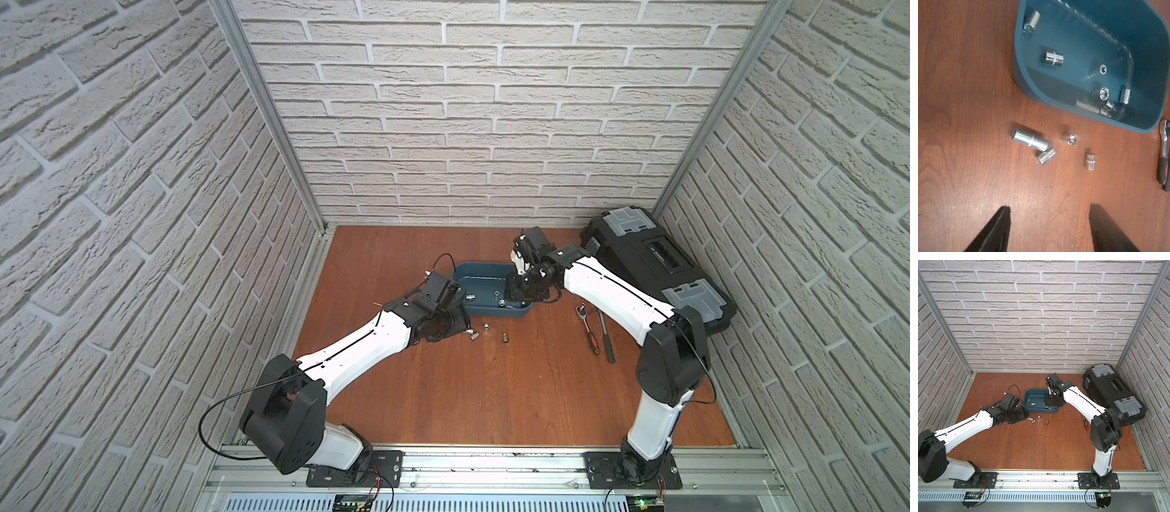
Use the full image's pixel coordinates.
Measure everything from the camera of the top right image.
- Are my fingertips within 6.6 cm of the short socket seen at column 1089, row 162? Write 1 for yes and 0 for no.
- 0
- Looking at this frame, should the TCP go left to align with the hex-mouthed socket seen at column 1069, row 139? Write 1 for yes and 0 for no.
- 0
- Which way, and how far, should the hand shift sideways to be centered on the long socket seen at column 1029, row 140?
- Best guess: 2.9 cm left.
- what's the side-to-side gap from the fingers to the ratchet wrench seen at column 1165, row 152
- My estimate is 28.4 cm right.
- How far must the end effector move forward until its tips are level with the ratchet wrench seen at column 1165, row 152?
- Around 22.6 cm forward.
